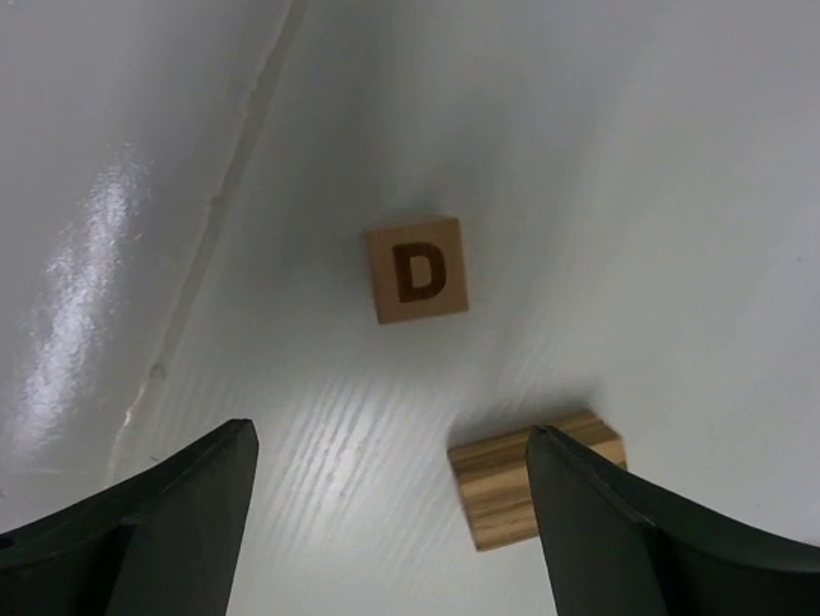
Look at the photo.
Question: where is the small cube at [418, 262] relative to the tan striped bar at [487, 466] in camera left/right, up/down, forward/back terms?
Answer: 2.6 centimetres to the left / 6.9 centimetres up / 2.7 centimetres back

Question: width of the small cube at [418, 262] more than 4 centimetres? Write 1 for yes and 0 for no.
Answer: 0

